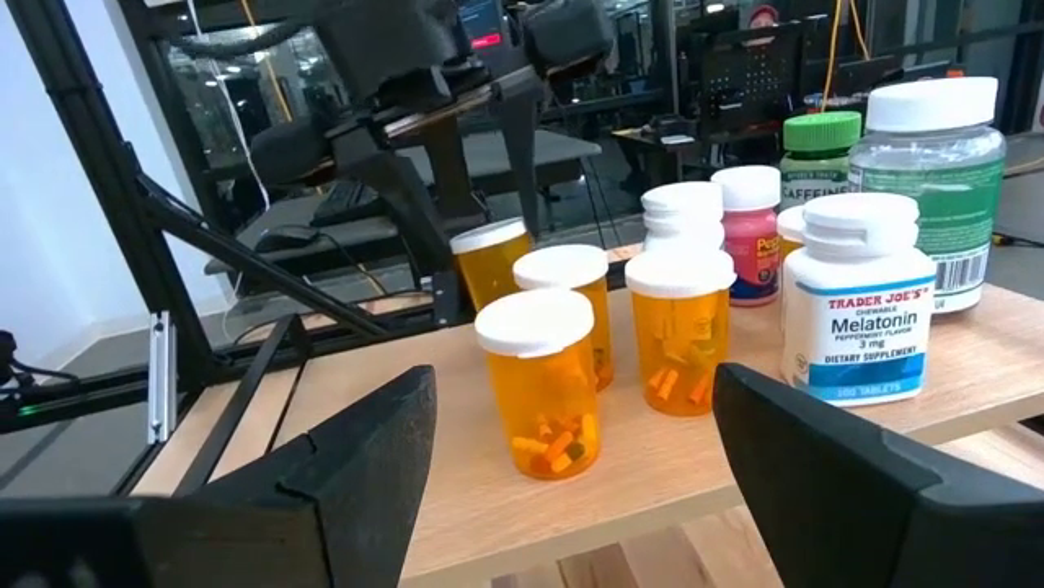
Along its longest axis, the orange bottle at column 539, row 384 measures 0.075 m.
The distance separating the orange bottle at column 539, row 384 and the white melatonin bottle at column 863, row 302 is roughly 0.129 m.
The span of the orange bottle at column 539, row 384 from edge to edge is 0.038 m.
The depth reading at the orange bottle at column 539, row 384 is 0.192 m.
